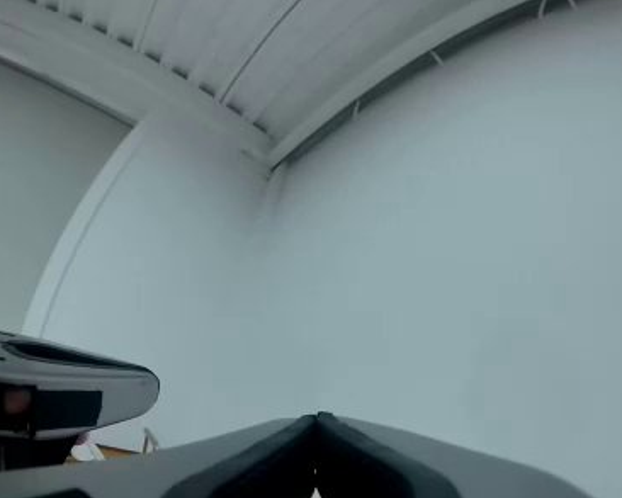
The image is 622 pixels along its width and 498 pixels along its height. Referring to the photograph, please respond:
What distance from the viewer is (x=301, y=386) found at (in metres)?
0.739

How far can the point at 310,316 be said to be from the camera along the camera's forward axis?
0.866m

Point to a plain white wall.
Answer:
[558,223]

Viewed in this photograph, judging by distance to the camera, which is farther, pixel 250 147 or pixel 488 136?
pixel 250 147

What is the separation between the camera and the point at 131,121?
1421 millimetres

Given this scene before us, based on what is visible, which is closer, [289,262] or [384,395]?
[384,395]

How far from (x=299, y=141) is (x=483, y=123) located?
3.770 feet

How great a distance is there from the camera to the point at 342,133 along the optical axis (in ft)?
4.538

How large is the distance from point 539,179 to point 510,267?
0.782ft

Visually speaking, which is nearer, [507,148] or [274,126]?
[507,148]

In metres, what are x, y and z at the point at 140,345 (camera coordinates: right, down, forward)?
(-0.781, 0.415, 0.994)

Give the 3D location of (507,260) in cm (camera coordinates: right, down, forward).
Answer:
(41.9, 1.4, 46.7)

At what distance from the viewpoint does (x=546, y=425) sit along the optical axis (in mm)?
268

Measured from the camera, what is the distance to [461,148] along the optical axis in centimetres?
70.5

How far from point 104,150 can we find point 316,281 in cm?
151.8

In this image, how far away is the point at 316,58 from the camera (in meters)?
1.313

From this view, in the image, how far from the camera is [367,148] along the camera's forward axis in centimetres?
110.9

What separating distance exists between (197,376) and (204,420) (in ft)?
0.719
